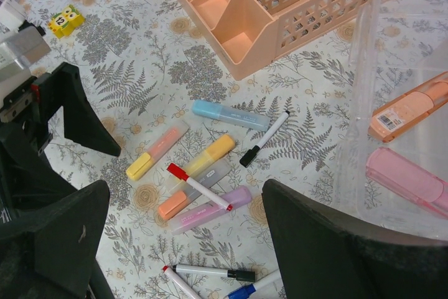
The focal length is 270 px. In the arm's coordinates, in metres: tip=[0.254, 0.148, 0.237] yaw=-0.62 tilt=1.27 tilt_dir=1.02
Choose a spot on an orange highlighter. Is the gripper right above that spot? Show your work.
Orange highlighter: pixel (412, 106)
Where the gripper would land: (225, 231)
Error right in the picture ≈ 0.170 m
Error up in the picture ≈ 0.076 m
Picture right, in the arm's axes = (cos(yaw), sin(yaw)) = (cos(-0.62), sin(-0.62)) = (0.814, -0.581)
Picture up, in the arm's axes = (-sin(yaw), cos(yaw)) = (0.581, 0.814)
Move = error right × picture right + error up × picture up = 0.170 × (0.814, -0.581) + 0.076 × (0.581, 0.814) = (0.183, -0.037) m
Target = tip + move = (0.254, 0.148) + (0.183, -0.037) = (0.437, 0.111) m
Length of the move = √(0.183² + (-0.037)²) = 0.187 m
Lined up (within 0.02 m)? 0.187 ≥ 0.02, so no
